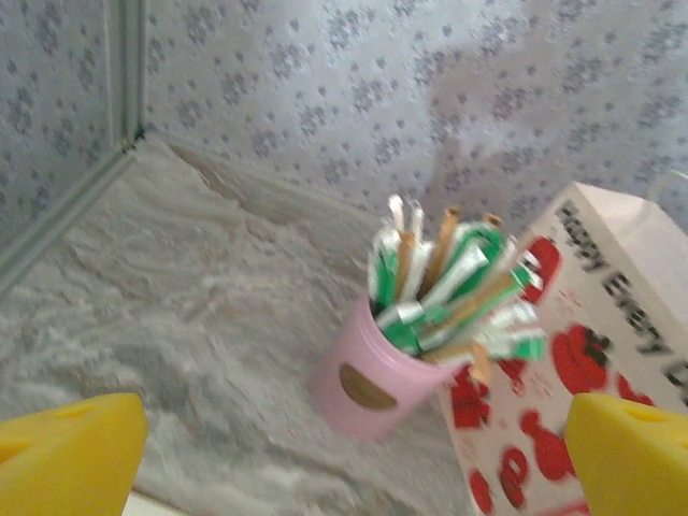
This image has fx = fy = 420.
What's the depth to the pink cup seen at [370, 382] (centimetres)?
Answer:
about 34.7 centimetres
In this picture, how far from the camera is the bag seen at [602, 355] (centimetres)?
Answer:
about 31.1 centimetres
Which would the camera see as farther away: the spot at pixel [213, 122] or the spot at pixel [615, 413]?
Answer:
the spot at pixel [213, 122]
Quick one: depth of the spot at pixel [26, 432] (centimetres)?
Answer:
about 7.1 centimetres
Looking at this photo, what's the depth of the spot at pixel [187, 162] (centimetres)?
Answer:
about 60.2 centimetres
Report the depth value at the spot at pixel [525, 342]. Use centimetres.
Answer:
about 29.1 centimetres
